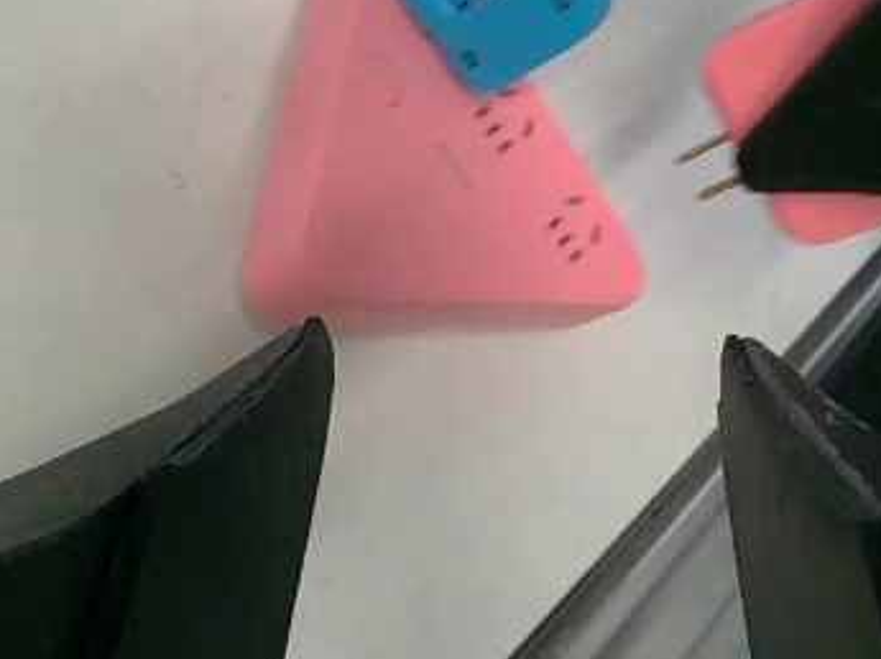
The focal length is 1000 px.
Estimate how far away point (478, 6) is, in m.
0.28
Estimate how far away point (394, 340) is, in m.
0.32
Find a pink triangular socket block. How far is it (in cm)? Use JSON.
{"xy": [425, 203], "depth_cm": 28.1}
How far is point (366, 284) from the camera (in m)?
0.26
